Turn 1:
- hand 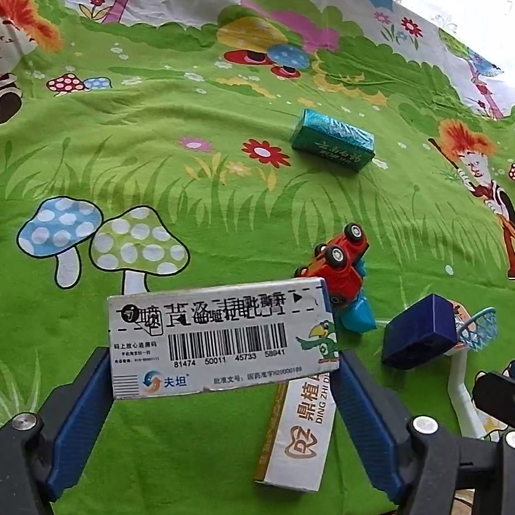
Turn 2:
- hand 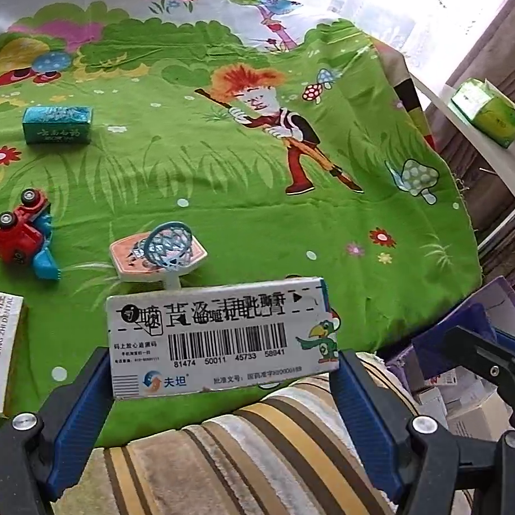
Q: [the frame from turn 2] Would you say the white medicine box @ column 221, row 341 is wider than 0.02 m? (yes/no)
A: Yes.
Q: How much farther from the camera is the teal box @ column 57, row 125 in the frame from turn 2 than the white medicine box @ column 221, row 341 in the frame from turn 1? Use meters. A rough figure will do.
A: 0.18
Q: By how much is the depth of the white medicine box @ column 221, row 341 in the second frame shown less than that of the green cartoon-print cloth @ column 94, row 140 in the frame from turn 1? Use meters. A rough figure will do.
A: 0.14
